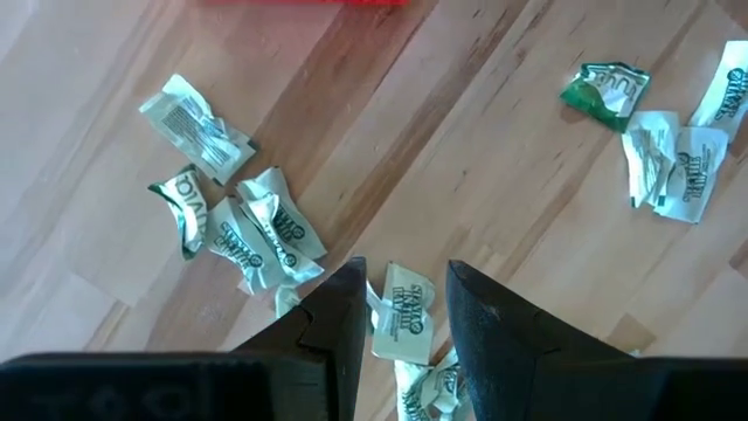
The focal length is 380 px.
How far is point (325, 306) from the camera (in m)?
0.075
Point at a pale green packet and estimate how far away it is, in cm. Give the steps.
Location: (178, 188)
Endpoints: (172, 178), (204, 240)
Size in the image = √((204 − 172)² + (240 − 178)²) = 70 px
True size ≈ 4.0 cm
Depth = focal length × true size ÷ size in the image = 380 × 4.0 ÷ 70 = 21.7 cm
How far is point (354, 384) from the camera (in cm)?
8.9
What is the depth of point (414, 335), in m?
0.227
